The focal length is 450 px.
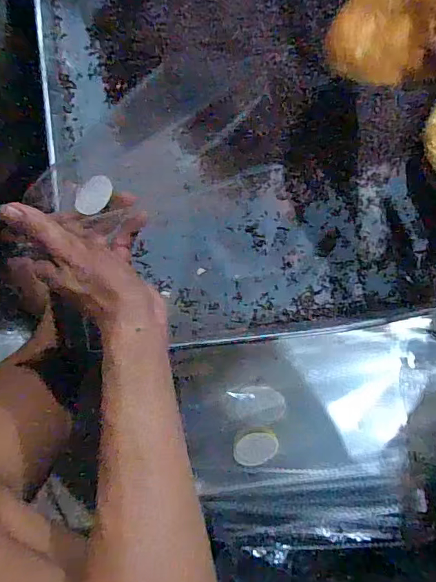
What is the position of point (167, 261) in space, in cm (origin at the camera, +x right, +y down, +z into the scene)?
(-5.0, -3.1, 45.0)

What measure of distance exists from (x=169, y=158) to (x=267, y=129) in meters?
0.11

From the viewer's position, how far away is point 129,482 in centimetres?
28.4

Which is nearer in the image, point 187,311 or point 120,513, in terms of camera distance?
point 120,513

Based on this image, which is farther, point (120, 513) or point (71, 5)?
point (71, 5)

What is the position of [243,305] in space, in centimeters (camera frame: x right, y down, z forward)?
(2.7, 1.4, 45.4)

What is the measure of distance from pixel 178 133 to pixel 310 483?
1.205 feet

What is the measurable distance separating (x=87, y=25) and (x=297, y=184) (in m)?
0.27

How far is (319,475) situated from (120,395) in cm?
23.3

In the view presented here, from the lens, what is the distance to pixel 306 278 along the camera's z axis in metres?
0.46

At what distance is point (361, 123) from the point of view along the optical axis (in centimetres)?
46.1

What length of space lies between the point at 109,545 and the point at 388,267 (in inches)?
14.06

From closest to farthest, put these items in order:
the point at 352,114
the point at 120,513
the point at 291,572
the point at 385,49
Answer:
the point at 120,513 → the point at 385,49 → the point at 291,572 → the point at 352,114

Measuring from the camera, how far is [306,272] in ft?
1.51

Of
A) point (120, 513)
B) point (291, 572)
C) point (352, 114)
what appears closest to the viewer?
point (120, 513)

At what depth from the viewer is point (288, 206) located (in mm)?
464

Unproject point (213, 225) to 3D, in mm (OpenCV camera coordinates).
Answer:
(-4, -69, 459)

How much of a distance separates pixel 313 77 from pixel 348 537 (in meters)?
0.45

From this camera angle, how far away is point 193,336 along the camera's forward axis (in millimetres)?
444

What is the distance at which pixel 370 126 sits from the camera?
1.514ft

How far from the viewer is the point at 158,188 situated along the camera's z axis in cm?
45.4

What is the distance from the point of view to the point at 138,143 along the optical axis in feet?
1.49

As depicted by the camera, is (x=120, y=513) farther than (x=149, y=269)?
No
